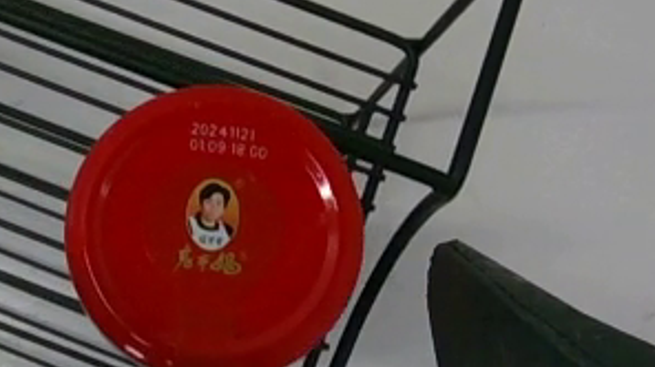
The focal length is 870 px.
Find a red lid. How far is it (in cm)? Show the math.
Position in the image: (215, 222)
Endpoints: (67, 234), (361, 234)
Size in the image = 361 − 67 = 294 px
True size ≈ 6.4 cm
Distance = focal length × true size ÷ size in the image = 870 × 6.4 ÷ 294 = 18.9 cm
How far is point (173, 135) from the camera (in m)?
0.194
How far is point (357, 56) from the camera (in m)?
0.489
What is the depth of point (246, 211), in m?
0.191
